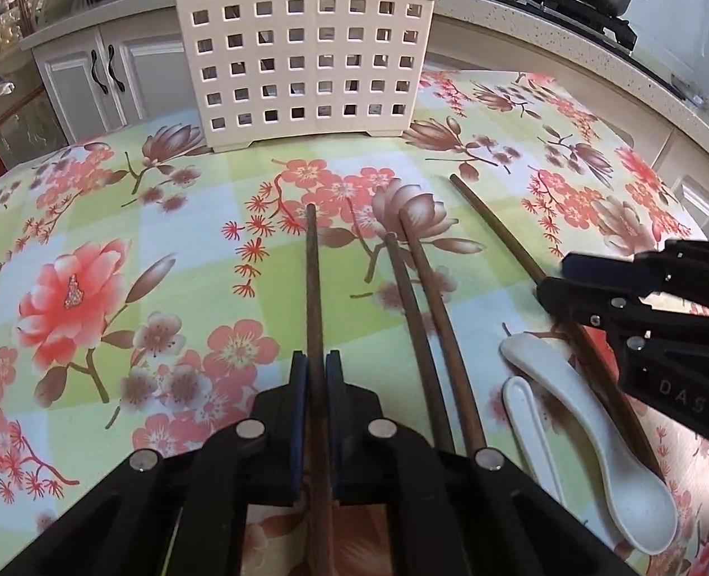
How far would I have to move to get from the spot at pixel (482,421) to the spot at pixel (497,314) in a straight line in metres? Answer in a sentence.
From the spot at pixel (482,421) to the spot at pixel (497,314) it is 0.052 metres.
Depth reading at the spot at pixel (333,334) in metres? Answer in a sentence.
The spot at pixel (333,334) has a depth from the camera of 0.140 metres.
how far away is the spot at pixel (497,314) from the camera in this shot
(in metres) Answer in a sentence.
The range from the camera to the spot at pixel (497,314) is 0.153 metres.
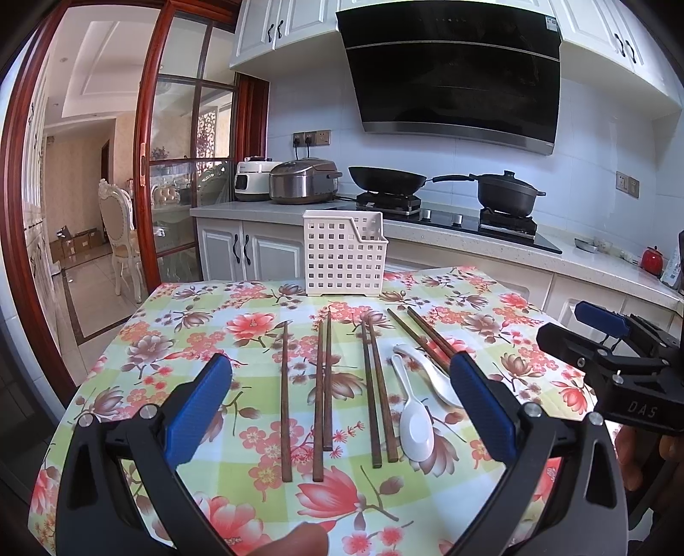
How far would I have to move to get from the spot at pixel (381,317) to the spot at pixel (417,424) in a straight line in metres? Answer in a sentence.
From the spot at pixel (381,317) to the spot at pixel (417,424) it is 0.225 metres.
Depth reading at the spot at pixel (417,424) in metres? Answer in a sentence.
The spot at pixel (417,424) has a depth from the camera of 0.202 metres.
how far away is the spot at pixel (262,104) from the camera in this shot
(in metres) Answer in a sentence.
The range from the camera to the spot at pixel (262,104) is 1.380 metres.
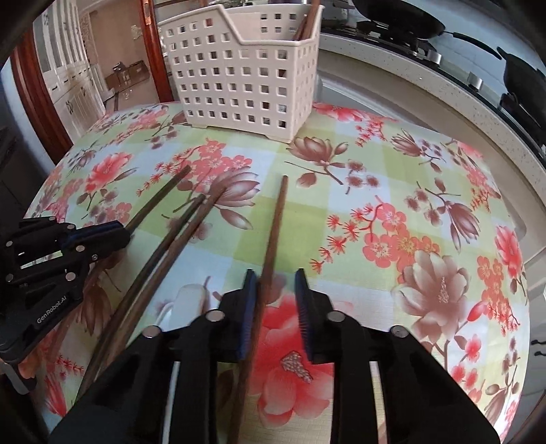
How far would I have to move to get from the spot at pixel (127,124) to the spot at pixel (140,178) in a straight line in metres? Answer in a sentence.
From the spot at pixel (127,124) to the spot at pixel (140,178) it is 0.191 metres.
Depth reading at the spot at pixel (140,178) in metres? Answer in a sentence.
The spot at pixel (140,178) has a depth from the camera of 0.186 metres.
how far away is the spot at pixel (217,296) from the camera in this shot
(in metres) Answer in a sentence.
The range from the camera to the spot at pixel (217,296) is 0.124 metres.
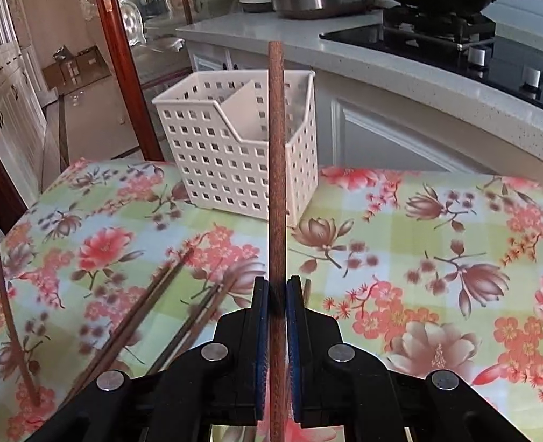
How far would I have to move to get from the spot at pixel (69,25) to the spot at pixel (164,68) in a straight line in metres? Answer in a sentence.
From the spot at pixel (69,25) to the spot at pixel (164,68) it is 4.722 metres.
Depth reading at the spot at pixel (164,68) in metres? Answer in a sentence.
The spot at pixel (164,68) has a depth from the camera of 1.325 metres.
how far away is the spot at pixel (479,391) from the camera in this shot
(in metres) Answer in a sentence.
The range from the camera to the spot at pixel (479,391) is 0.196 metres.
